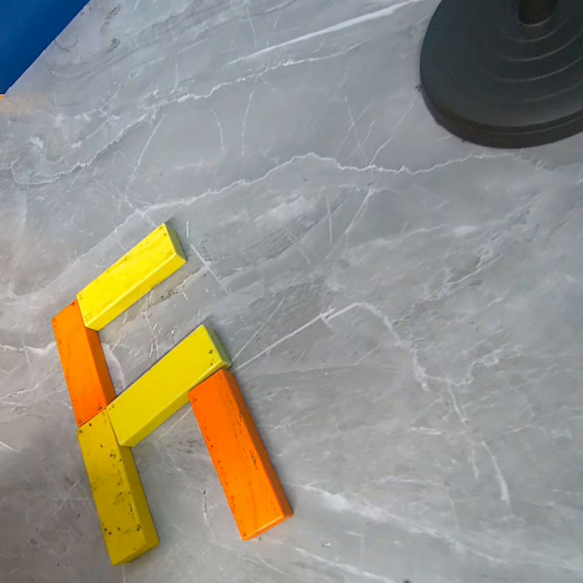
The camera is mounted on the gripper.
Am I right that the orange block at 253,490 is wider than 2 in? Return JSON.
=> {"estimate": false}
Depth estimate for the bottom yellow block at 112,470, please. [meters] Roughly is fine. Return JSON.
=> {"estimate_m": 0.31}
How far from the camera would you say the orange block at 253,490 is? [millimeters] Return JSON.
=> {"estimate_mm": 266}
